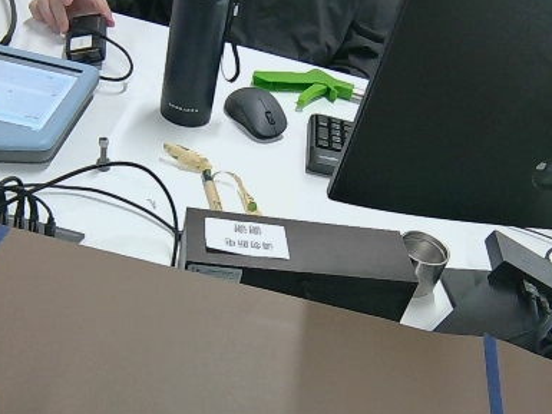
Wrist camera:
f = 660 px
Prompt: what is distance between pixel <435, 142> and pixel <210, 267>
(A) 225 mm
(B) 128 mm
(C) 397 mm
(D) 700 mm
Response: (A)

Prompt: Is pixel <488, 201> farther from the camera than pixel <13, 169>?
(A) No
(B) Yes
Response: (A)

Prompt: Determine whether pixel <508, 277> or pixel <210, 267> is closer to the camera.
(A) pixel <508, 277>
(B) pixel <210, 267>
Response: (B)

